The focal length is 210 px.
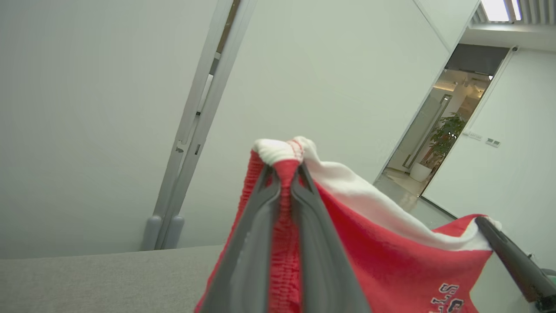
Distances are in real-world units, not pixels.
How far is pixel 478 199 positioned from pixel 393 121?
3284 mm

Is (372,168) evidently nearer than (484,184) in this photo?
Yes

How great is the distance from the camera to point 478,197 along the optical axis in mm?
3058

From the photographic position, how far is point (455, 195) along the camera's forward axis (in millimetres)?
3317

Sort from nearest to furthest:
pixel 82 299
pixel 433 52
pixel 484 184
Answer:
pixel 82 299 < pixel 433 52 < pixel 484 184

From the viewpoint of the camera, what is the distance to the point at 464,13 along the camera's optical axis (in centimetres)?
93.2

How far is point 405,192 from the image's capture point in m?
3.70

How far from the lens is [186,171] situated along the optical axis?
2.090ft

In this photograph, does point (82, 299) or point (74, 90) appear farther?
point (74, 90)

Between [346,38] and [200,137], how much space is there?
572mm

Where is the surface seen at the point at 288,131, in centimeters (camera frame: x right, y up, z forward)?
(3.7, 6.4, 75.0)

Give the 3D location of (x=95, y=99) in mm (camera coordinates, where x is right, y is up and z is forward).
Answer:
(-408, 112, 460)

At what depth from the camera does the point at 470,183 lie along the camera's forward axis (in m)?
3.18

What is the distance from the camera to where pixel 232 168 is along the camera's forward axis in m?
0.71

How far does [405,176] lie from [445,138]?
1.11 m

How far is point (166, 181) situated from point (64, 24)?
1.376 feet

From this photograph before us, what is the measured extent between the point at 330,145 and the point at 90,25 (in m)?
0.80

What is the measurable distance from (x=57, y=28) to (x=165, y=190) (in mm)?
447

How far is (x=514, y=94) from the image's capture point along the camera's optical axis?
294.4 cm

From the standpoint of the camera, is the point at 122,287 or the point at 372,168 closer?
the point at 122,287

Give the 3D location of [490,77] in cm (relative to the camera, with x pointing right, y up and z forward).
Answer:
(349.3, 118.4, 332.0)

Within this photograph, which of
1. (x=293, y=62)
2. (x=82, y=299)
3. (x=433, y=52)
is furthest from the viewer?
(x=433, y=52)

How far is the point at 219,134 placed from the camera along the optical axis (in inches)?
25.08
